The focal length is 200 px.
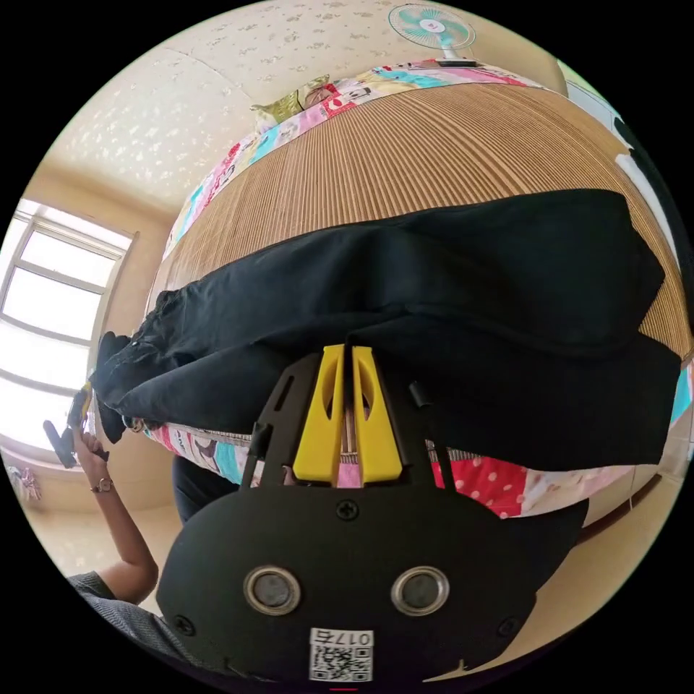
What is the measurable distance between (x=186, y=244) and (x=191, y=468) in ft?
2.909

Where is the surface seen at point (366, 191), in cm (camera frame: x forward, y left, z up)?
(25.3, -2.6, 24.9)

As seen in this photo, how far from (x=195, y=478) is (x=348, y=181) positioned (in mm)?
776

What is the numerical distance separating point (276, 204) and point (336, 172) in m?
0.150

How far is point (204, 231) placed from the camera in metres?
0.559

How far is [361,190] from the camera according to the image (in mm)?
259

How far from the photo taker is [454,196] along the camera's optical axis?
190 millimetres

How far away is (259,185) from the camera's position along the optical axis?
430 mm

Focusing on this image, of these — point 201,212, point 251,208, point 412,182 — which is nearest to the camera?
point 412,182

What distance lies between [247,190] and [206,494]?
34.93 inches

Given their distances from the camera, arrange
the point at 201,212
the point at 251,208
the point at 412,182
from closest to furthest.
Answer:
the point at 412,182, the point at 251,208, the point at 201,212

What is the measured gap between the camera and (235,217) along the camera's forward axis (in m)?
0.447

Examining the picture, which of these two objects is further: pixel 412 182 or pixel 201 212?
pixel 201 212

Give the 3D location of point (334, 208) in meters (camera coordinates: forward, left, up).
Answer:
(0.276, 0.024, 0.233)

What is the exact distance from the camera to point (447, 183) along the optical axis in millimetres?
196

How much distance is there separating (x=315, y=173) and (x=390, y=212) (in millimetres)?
243

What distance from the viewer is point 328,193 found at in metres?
0.290

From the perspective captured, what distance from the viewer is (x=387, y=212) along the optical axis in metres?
0.232

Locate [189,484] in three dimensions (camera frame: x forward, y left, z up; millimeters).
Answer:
(389, 442, -358)

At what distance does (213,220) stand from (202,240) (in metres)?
0.085

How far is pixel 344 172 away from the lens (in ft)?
0.932
